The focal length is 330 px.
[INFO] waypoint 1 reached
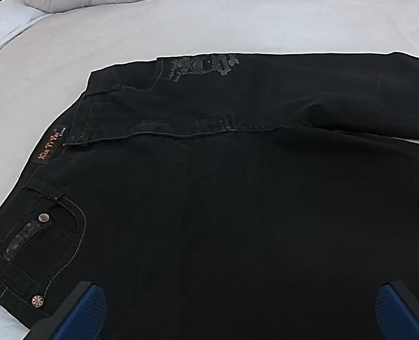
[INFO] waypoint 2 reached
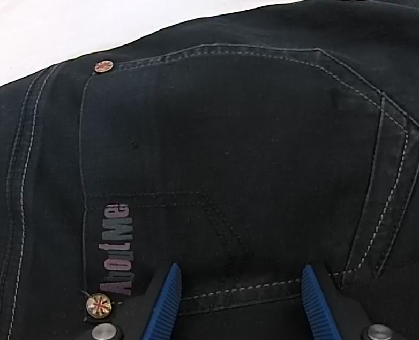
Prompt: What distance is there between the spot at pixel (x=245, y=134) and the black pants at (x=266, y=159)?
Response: 1.3cm

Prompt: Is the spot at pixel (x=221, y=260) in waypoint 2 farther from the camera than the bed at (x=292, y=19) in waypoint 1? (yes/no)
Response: no

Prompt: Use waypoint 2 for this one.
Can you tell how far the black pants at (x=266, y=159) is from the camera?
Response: 12.3cm

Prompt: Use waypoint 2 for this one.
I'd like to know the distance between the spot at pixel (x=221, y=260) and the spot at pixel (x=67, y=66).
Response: 13.1cm

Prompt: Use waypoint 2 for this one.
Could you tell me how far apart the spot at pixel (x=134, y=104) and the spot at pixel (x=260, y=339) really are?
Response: 10.7cm

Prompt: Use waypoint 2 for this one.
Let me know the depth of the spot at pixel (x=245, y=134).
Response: 12.9cm

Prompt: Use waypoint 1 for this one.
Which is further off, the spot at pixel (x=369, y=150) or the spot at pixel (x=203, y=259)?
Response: the spot at pixel (x=369, y=150)

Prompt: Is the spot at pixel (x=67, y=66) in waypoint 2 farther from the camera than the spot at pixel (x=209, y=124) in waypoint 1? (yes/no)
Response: no

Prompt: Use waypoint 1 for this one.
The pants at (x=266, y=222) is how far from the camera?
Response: 23.7cm

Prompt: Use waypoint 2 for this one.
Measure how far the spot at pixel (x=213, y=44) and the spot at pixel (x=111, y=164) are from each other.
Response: 7.4cm

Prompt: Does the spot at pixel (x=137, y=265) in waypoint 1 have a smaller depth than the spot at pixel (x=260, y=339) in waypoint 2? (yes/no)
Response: no

